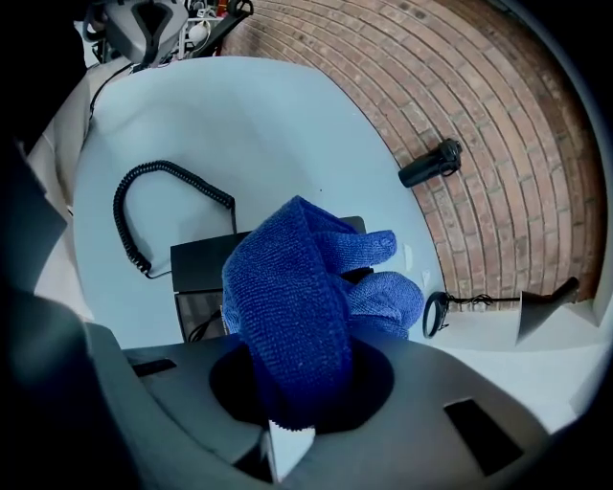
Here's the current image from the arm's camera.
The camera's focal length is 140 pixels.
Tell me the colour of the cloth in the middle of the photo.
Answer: The cloth is blue.
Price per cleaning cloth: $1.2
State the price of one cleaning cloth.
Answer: $1.2 per cloth
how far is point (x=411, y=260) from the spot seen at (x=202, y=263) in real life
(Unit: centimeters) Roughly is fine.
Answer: 44 cm.
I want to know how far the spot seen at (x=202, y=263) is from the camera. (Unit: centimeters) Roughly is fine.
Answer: 11 cm.
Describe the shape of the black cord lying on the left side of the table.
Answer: It is tightly coiled like a spring and bends in a curved arch.
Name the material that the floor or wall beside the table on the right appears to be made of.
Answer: Reddish-brown brick
